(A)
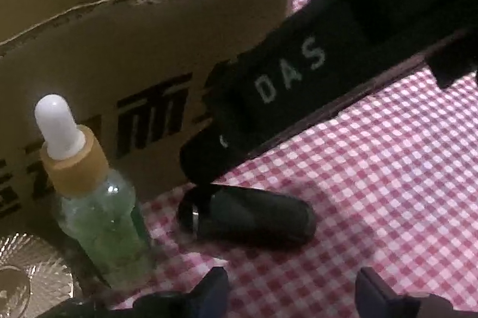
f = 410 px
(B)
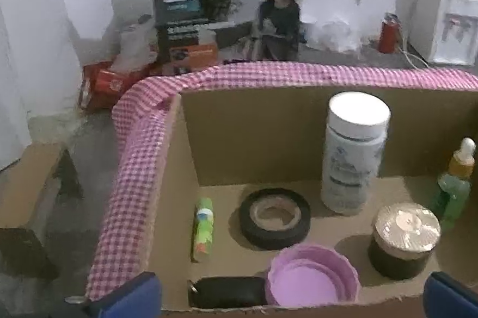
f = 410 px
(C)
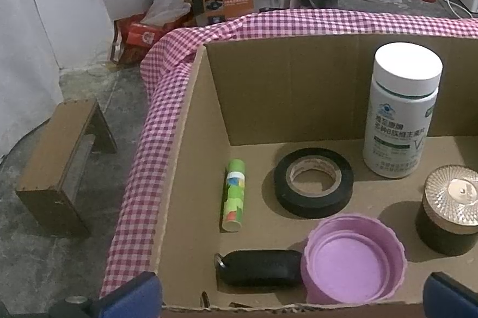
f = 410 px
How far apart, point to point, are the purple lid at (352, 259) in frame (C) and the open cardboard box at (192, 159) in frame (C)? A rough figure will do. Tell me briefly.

Roughly 143 mm in a straight line.

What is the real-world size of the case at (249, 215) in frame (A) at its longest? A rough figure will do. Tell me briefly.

It's about 63 mm long.

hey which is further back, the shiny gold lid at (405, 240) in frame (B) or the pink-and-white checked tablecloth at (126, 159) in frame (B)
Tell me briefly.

The pink-and-white checked tablecloth is the more distant one.

